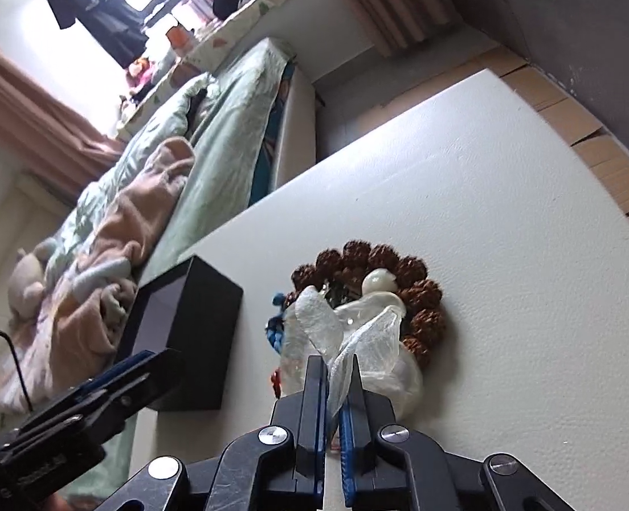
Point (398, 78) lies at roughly 1.313 m from the camera.
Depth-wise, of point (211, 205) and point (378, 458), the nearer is point (378, 458).
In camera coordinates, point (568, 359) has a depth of 0.114 m.
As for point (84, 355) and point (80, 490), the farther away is point (84, 355).
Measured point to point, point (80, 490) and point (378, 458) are 0.461 m apart.
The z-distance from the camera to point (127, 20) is 1.653 m.
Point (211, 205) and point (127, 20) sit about 2.091 m from each other.
